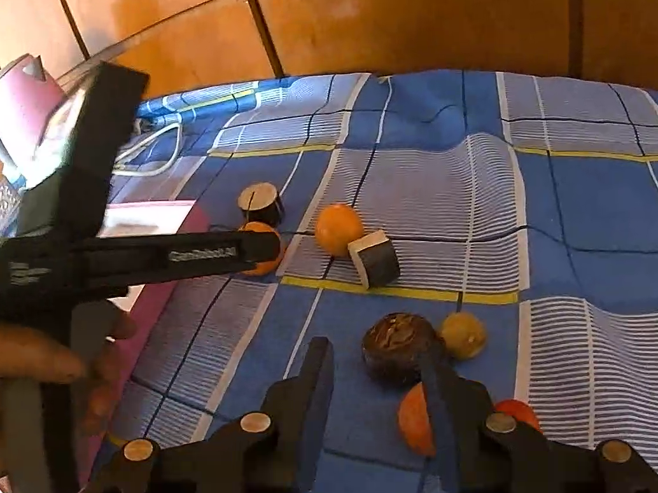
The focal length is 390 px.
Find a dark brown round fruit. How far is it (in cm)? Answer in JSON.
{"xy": [399, 347], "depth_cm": 19.7}
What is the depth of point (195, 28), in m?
0.45
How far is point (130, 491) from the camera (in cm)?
4.7
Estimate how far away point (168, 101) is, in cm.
53.0
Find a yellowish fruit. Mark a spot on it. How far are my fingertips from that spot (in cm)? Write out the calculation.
Where the fingertips would meet: pixel (380, 350), depth ≈ 12.9 cm
Yellowish fruit: pixel (462, 335), depth ≈ 19.5 cm
Ahead = object depth − fingertip depth = 19.5 − 12.9 = 6.6 cm
Right of the fingertips ≈ 4.3 cm
Down from the fingertips ≈ 1.1 cm
Total distance = √(ahead² + right² + down²) = √(6.6² + 4.3² + 1.1²) = 8.0 cm
